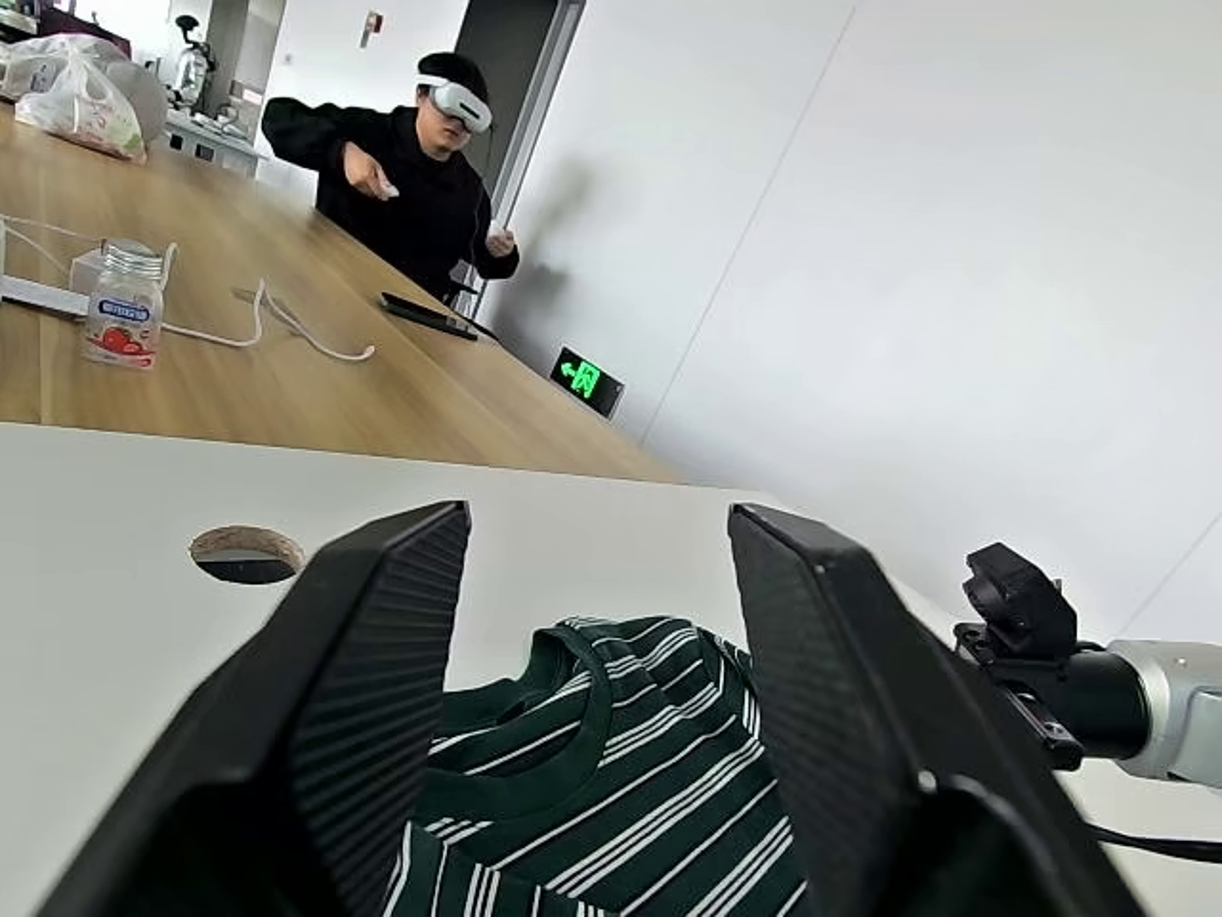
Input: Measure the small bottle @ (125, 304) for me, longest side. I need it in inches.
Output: Best guess, 3.3 in.
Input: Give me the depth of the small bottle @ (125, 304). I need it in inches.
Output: The small bottle @ (125, 304) sits about 15.1 in away.
